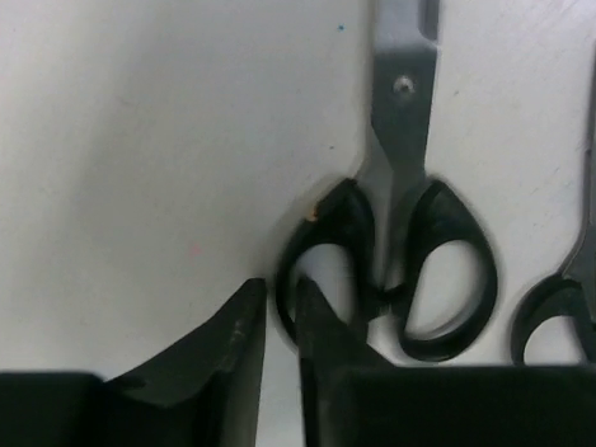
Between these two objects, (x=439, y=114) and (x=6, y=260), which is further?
(x=6, y=260)

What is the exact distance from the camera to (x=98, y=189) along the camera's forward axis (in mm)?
130

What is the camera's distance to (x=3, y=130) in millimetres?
121

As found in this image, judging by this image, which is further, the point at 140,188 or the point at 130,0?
the point at 140,188

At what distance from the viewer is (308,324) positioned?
10.4 centimetres

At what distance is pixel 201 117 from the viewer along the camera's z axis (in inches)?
4.68

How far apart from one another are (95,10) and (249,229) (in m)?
0.064

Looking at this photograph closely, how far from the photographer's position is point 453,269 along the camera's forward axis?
14.2 centimetres

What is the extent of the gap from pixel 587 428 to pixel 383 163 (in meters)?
0.096

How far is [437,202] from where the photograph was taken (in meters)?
0.126

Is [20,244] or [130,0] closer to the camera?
[130,0]

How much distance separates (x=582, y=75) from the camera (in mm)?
111

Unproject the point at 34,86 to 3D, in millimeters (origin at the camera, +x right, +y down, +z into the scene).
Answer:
(-61, -32, 115)

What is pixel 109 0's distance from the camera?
104 mm

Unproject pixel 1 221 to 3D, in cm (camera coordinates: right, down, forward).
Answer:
(-8.2, -0.1, 13.7)

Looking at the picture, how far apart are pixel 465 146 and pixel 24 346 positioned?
0.153 meters

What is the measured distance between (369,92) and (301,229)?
0.040 meters

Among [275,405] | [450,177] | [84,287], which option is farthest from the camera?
[275,405]

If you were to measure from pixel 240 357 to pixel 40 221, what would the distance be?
0.080 metres

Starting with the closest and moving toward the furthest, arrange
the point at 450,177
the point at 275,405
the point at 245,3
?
1. the point at 245,3
2. the point at 450,177
3. the point at 275,405

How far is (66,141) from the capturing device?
4.84 inches

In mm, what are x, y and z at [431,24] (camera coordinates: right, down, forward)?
(28, -42, 106)

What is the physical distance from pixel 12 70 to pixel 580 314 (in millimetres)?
167
